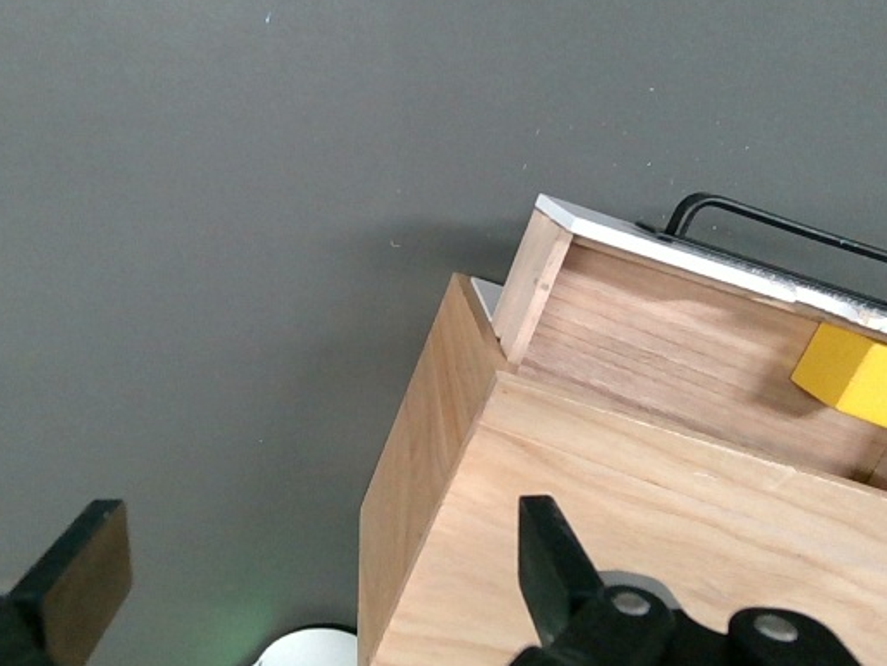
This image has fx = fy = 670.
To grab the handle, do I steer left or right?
Hmm, right.

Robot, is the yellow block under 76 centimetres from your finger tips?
Yes.

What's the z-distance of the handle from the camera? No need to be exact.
Depth: 40 centimetres.

